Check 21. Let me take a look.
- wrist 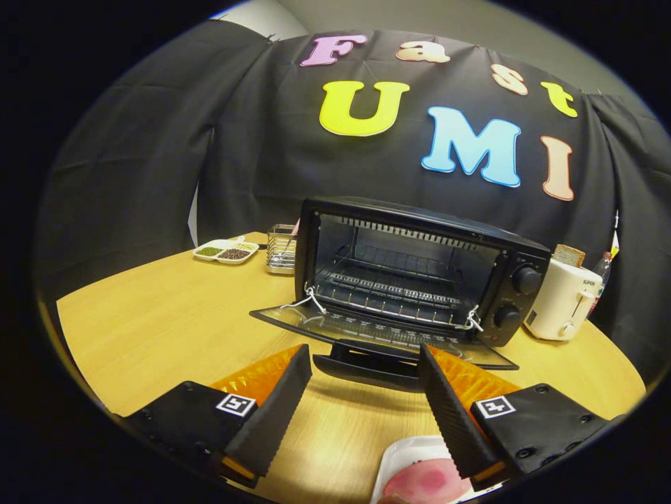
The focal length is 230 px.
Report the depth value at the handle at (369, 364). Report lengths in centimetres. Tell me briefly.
Depth: 14.7 cm.
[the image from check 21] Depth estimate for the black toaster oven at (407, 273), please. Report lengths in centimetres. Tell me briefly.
About 44.3 cm from the camera.
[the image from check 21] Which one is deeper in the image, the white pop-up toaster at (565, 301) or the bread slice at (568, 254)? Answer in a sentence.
The bread slice, it's more distant.
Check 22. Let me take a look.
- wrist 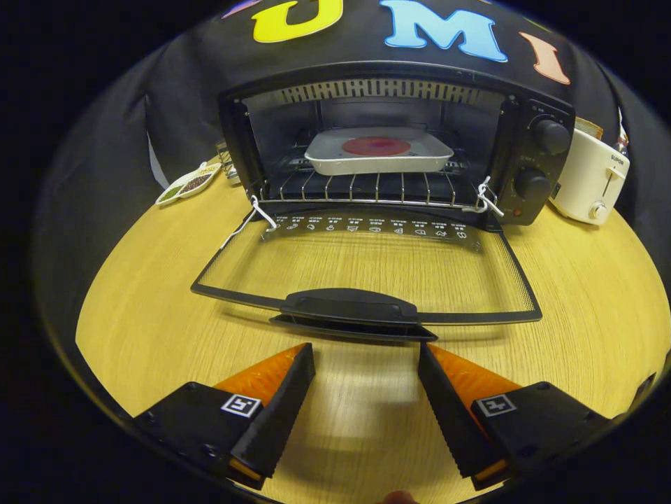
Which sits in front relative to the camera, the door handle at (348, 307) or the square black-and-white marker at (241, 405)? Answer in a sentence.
It looks like the square black-and-white marker is nearer.
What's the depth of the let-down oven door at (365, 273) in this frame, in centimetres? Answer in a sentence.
That's 19.3 cm.
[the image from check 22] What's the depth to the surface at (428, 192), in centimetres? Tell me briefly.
Roughly 20.5 cm.
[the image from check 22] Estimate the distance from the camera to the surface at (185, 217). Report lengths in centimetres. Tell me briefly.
33.7 cm.
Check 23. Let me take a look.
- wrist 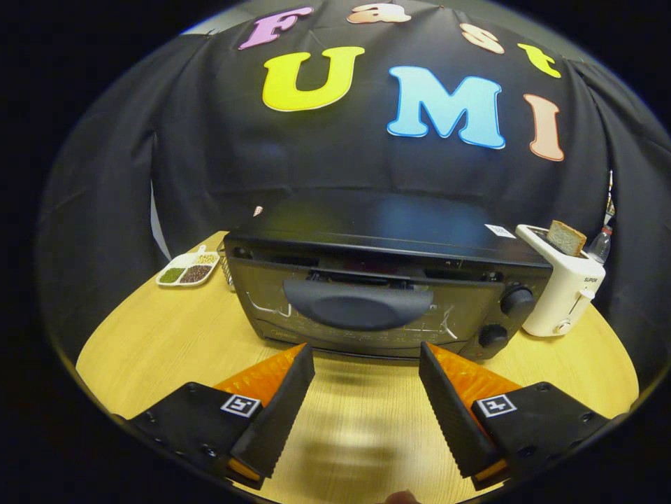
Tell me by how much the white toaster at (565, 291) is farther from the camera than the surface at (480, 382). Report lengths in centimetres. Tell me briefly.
10.4 cm farther.
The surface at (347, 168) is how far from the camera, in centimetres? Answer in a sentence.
I'd estimate 64.1 cm.
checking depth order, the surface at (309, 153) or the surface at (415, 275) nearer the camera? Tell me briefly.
Looks like the surface at (415, 275).
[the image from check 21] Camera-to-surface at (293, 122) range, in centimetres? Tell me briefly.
74.0 cm from the camera.
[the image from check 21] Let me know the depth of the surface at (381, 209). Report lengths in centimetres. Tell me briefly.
Around 26.5 cm.
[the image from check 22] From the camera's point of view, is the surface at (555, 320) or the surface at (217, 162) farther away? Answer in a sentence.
The surface at (217, 162), it's more distant.
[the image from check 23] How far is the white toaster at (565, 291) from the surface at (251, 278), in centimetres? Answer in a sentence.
That's roughly 37.3 cm.
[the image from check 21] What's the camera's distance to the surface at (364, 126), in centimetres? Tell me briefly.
68.1 cm or so.
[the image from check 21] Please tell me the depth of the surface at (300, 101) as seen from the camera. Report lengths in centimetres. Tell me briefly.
Approximately 71.8 cm.
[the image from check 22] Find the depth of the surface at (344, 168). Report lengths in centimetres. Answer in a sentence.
The depth is 20.7 cm.
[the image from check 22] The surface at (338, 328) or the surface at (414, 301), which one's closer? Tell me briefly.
Going with the surface at (338, 328).
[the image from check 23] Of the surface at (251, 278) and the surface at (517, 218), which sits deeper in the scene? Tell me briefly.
The surface at (517, 218).
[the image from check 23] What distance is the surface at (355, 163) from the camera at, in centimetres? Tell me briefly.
63.1 cm from the camera.
